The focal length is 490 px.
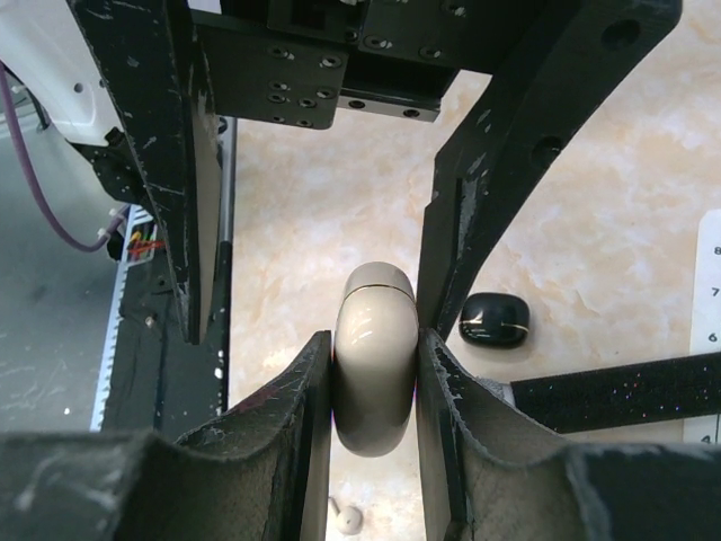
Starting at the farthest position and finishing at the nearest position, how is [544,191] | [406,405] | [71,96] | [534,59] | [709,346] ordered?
[544,191], [71,96], [709,346], [406,405], [534,59]

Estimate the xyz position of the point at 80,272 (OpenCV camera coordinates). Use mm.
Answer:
(-309, 2, 557)

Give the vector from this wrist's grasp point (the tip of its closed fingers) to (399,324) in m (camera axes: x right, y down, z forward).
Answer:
(0.004, -0.008, -0.026)

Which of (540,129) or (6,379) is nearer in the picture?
(540,129)

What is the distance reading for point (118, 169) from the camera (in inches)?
16.97

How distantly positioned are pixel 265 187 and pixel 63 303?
24.9cm

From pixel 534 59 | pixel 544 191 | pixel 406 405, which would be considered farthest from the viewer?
pixel 544 191

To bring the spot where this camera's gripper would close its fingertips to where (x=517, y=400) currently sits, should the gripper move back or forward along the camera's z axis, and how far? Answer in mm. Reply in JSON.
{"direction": "forward", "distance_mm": 165}

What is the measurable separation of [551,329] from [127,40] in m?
0.35

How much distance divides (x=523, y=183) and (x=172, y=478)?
112 mm

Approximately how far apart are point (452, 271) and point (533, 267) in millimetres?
286

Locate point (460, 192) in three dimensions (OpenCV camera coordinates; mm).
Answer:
(29, -23, 142)

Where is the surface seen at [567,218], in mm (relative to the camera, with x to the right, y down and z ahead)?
(181, -46, 415)

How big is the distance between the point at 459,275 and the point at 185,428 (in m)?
0.36

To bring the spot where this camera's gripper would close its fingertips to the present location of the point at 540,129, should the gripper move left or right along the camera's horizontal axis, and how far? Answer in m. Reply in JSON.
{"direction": "right", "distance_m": 0.038}

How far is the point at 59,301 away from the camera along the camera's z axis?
0.54m

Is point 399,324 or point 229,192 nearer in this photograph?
point 399,324

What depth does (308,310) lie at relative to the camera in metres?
0.45

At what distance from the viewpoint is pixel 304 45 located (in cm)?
13.2

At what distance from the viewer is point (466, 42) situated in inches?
4.78

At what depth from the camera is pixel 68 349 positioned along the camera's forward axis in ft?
1.66

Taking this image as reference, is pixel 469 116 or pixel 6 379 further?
pixel 6 379

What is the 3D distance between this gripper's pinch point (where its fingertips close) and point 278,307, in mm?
322

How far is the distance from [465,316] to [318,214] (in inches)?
7.91

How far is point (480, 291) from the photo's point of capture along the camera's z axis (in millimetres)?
406

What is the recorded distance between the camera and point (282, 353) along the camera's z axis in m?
0.43

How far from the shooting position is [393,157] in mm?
511
